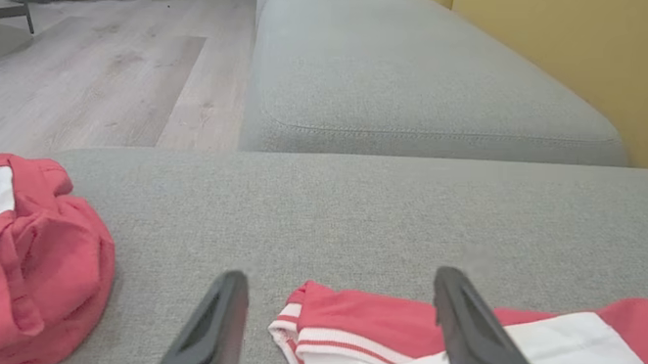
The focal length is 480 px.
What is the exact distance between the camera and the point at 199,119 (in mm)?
1489

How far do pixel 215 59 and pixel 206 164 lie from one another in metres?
1.724

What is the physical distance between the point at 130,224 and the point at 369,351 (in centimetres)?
21.0

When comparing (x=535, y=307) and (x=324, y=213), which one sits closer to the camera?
(x=535, y=307)

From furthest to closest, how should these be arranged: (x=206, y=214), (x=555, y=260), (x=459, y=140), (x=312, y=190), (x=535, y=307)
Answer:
(x=459, y=140) > (x=312, y=190) > (x=206, y=214) > (x=555, y=260) > (x=535, y=307)

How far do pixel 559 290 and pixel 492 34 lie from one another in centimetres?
111.5

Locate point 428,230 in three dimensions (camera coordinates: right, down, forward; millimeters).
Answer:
(77, 36, 346)

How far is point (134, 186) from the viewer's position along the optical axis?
0.395 m

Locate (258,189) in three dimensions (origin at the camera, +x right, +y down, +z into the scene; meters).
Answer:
(-0.053, 0.007, 0.397)

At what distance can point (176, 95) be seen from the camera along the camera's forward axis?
65.80 inches

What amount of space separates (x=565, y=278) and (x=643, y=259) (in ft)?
0.238

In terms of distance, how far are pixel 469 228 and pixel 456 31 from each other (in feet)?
2.750

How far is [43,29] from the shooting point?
2.314 metres

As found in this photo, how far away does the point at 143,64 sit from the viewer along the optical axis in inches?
76.27

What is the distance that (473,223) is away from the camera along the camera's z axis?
35.7cm

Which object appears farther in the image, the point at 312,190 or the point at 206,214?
the point at 312,190

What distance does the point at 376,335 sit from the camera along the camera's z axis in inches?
8.98

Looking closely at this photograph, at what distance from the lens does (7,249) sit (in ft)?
0.711

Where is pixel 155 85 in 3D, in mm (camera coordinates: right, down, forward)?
(-584, -331, 1726)

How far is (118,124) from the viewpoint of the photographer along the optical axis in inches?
55.87

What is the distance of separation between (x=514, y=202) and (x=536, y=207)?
18 mm

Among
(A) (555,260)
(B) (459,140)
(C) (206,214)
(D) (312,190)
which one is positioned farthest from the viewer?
(B) (459,140)

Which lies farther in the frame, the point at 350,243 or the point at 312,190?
the point at 312,190
